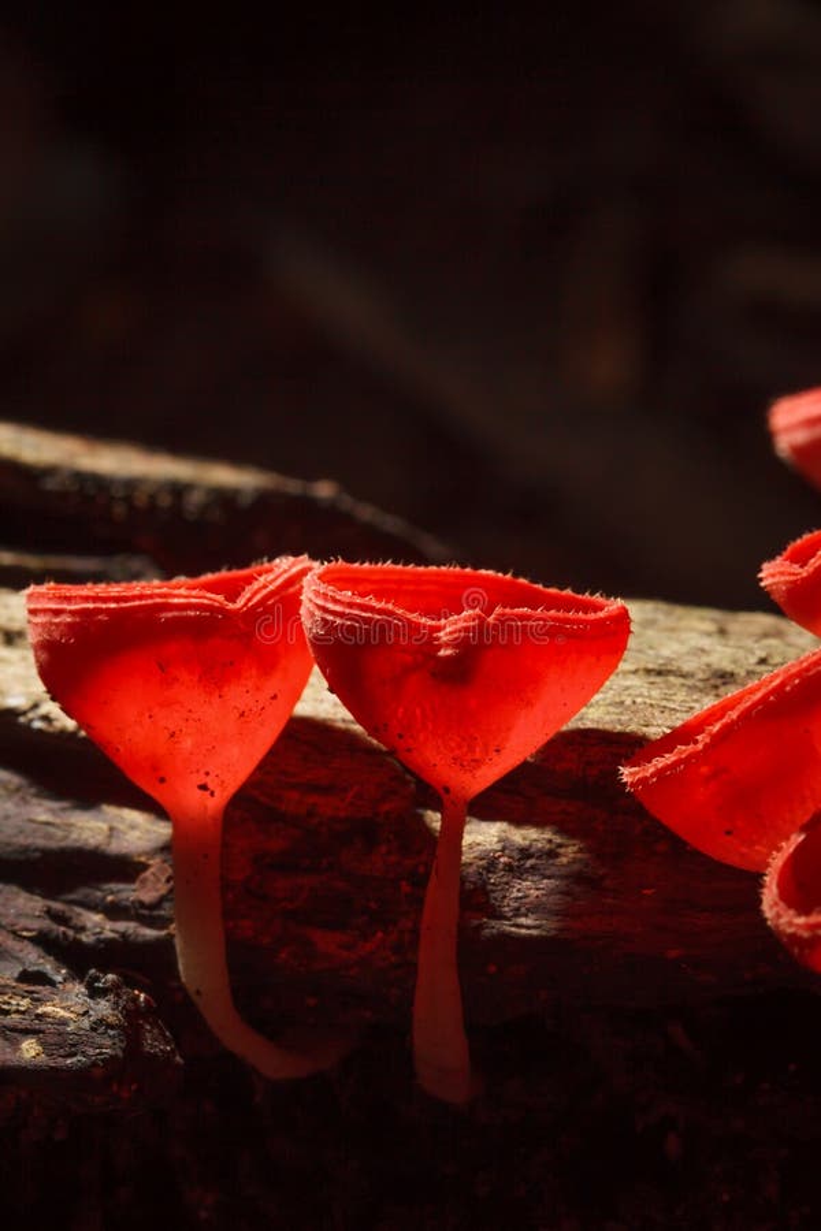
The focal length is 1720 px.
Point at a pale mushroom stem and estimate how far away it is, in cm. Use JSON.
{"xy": [441, 973], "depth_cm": 15.3}
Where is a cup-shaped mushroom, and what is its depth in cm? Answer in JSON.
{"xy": [454, 718], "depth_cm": 14.1}
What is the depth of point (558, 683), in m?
0.142
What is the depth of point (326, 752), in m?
0.170
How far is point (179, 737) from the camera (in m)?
0.150
